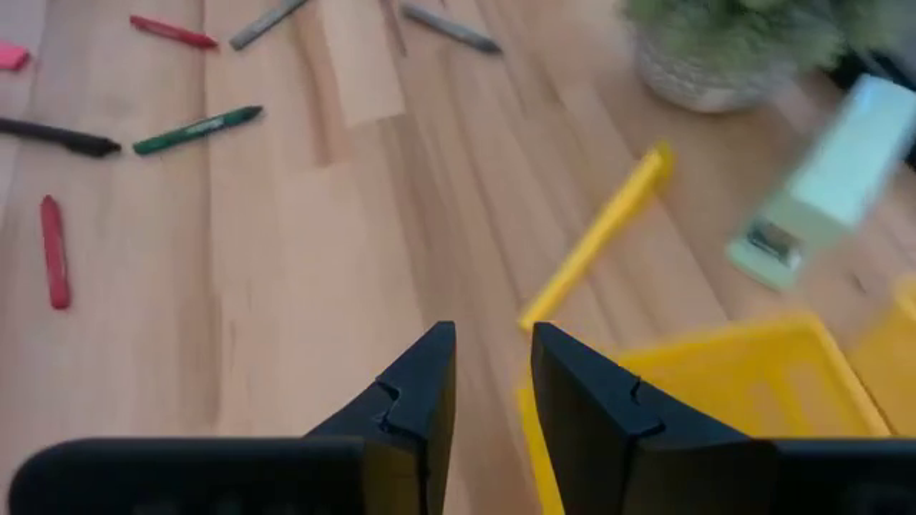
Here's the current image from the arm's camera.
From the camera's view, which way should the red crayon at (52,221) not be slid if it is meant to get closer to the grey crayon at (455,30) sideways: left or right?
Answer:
Left.
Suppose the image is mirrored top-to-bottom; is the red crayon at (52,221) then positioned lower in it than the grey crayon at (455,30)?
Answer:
No.
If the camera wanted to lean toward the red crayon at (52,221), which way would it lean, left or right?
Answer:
Left.
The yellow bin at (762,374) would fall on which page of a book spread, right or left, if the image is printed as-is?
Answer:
Right.
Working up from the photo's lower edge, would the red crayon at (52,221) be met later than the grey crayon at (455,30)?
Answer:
No.
